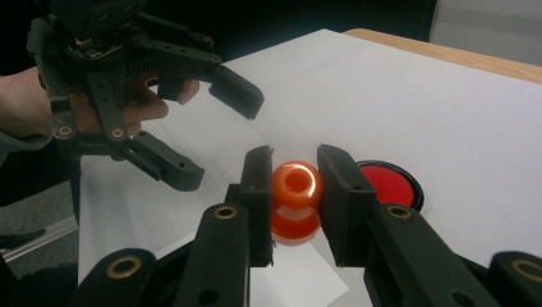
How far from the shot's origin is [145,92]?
0.212 m

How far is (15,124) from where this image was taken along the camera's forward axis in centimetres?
19.7

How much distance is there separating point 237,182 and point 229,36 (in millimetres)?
611

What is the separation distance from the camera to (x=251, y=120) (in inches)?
13.84

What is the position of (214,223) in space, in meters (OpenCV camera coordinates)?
(-0.013, 0.017, 0.066)

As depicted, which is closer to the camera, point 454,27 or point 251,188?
point 251,188

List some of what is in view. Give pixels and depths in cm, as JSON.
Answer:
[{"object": "orange stamp", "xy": [294, 202], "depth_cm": 9.0}]

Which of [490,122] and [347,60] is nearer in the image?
[490,122]

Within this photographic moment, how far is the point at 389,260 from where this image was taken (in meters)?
0.060

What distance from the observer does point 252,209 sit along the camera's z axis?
75 mm

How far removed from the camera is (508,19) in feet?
4.329

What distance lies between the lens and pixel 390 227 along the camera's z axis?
64mm

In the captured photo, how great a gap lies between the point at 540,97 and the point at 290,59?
1.099ft

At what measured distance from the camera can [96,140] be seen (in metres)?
0.137

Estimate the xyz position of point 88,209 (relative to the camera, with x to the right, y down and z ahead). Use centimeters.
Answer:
(-17.7, 5.4, 27.0)

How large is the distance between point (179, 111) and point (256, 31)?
504mm

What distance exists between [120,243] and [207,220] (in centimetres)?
20.7

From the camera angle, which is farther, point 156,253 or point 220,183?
point 220,183
